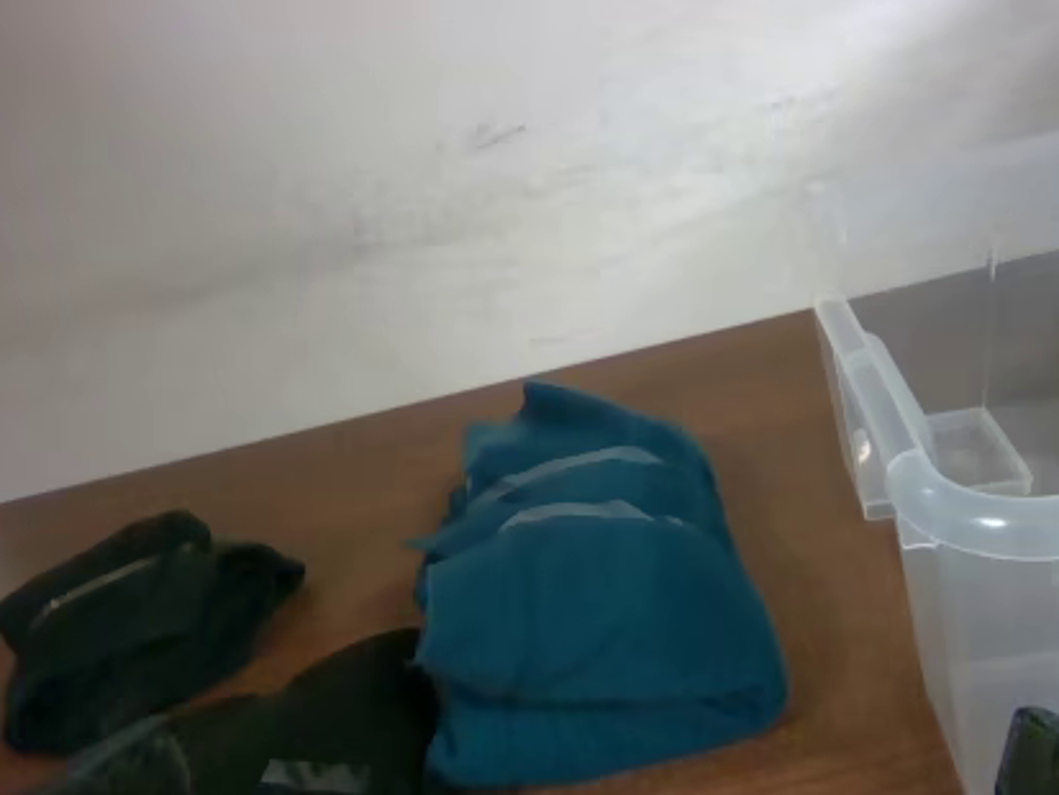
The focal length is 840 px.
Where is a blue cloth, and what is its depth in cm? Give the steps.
Position in the image: (596, 652)
Endpoints: (419, 598), (738, 560)
Size in pixels = √((738 - 419)² + (598 - 560)²) = 321 px
Real size ≈ 11.6 cm
Depth = focal length × real size / size in pixels = 840 × 11.6 / 321 = 30.4 cm
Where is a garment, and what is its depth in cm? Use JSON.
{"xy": [129, 627], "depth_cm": 39.0}
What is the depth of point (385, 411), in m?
0.647
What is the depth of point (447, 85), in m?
0.540
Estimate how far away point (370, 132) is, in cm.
55.1
